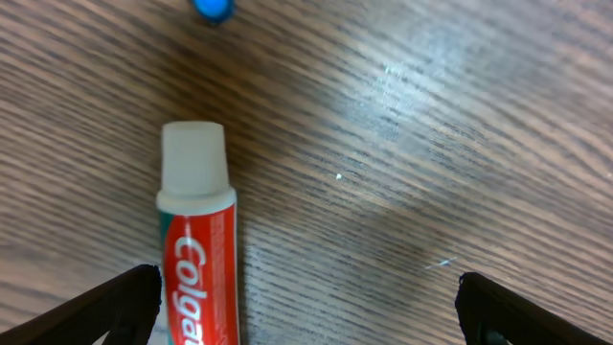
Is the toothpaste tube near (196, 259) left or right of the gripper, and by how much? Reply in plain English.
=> Roughly 3.1 cm to the left for the toothpaste tube near (196, 259).
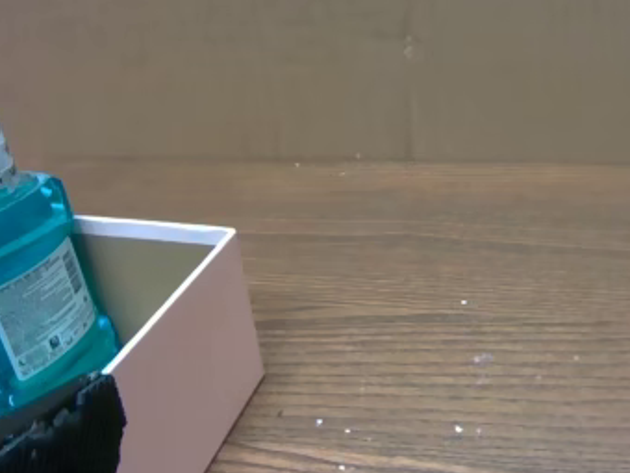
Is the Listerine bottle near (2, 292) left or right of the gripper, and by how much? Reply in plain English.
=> Roughly 19.6 cm to the left for the Listerine bottle near (2, 292).
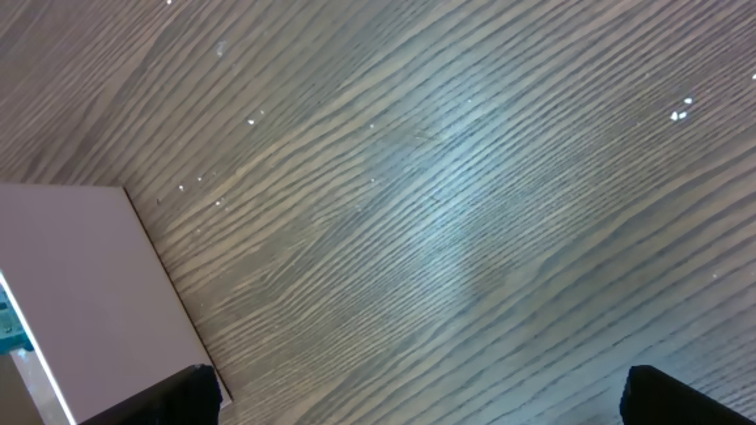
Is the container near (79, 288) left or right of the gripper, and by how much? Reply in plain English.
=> Roughly 20.4 cm to the left for the container near (79, 288).
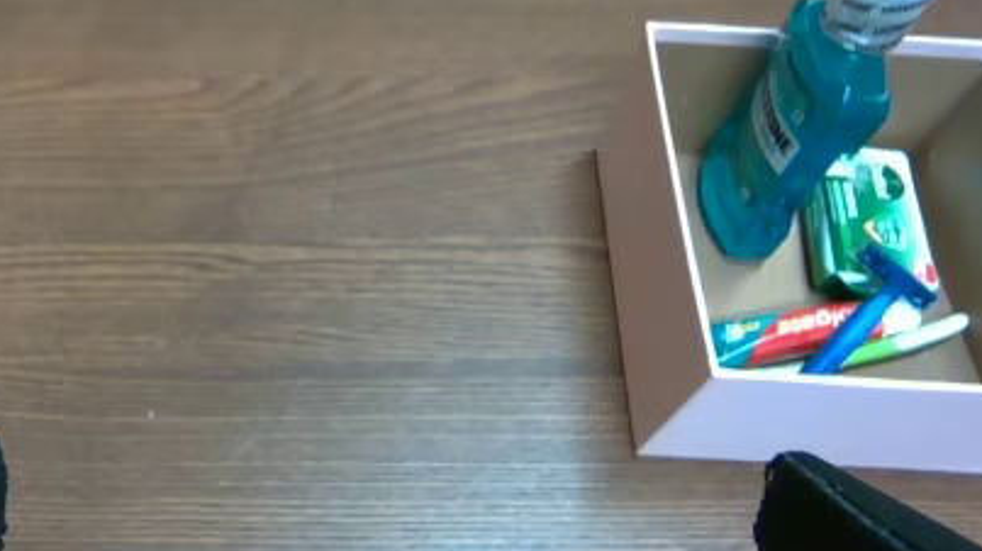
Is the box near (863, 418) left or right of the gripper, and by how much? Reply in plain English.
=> Roughly 19.6 cm to the right for the box near (863, 418).
